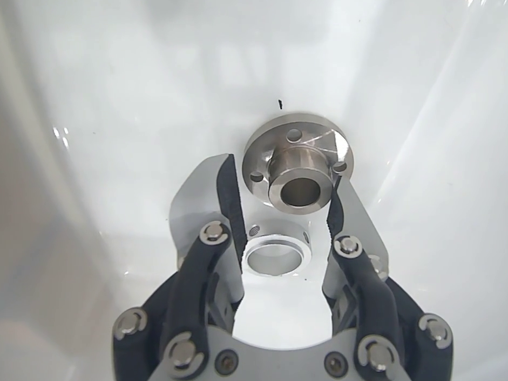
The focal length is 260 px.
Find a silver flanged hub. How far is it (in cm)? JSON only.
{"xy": [295, 158], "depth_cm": 11.6}
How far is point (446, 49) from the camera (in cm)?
10.6
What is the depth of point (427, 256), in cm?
20.0
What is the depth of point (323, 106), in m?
0.119
